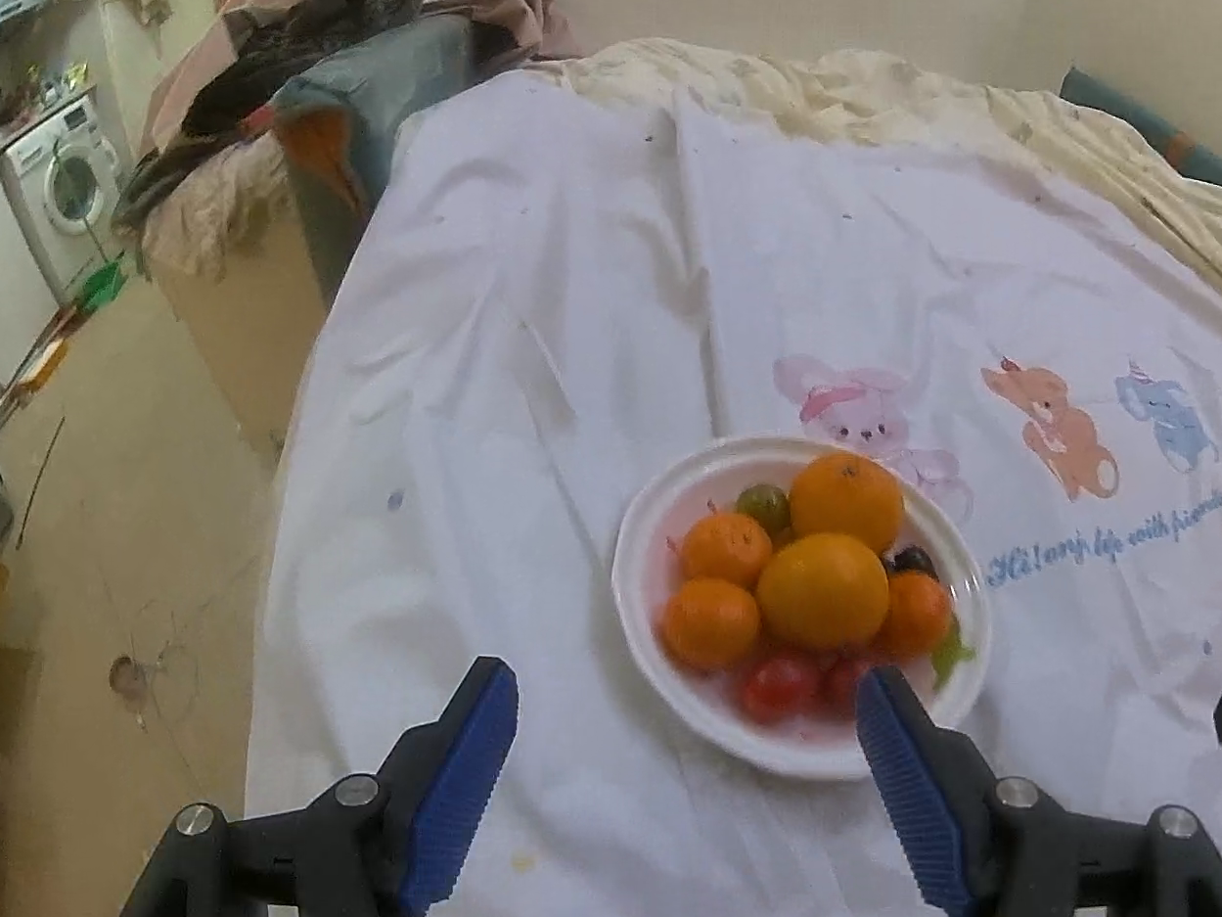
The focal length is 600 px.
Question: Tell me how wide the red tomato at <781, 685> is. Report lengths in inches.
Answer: 1.5 inches

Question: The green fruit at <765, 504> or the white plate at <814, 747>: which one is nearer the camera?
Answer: the white plate

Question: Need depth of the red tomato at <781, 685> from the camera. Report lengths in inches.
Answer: 10.0 inches

